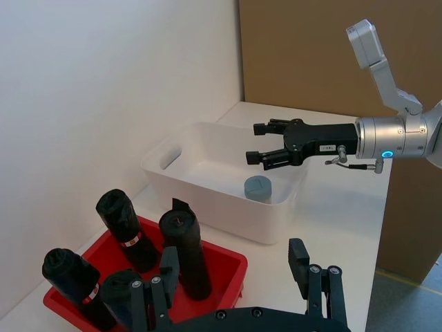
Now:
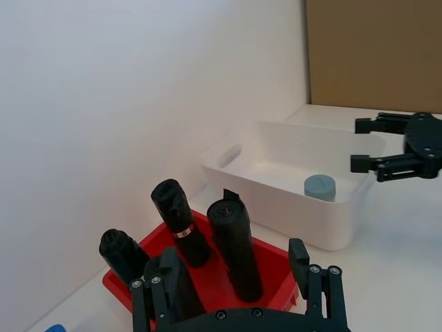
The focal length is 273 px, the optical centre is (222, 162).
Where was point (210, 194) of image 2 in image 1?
[152, 195]
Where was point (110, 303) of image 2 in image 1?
[51, 322]
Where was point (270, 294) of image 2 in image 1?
[218, 290]
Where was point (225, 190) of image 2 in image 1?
[174, 199]
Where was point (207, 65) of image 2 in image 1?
[145, 65]
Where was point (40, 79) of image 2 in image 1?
out of view
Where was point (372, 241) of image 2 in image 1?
[301, 232]
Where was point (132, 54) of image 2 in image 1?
[64, 53]
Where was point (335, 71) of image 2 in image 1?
[266, 72]
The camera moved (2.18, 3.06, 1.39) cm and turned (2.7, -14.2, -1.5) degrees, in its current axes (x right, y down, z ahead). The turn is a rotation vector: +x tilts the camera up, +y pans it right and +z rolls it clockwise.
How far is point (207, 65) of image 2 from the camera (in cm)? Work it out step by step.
Same point in image 1: (145, 65)
Lens distortion: small
With the camera's turn undone = (145, 65) rotated by (-2.7, 14.2, 1.5) degrees = (217, 81)
Disparity in y = 81 - 65 = 16 px
Pixels from centre = 81 - 162 = -81 px
Depth = (focal length · move down - pixels from centre · move ahead) / disparity = (273 · 3.06 - (-81) · 1.39) / 16 = (835.38 - (-112.59)) / 16 = 947.97 / 16 = 59.2 cm
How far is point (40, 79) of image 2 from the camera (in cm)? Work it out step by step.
Same point in image 1: out of view, so can't triangulate
Depth ≈ 37.7 cm
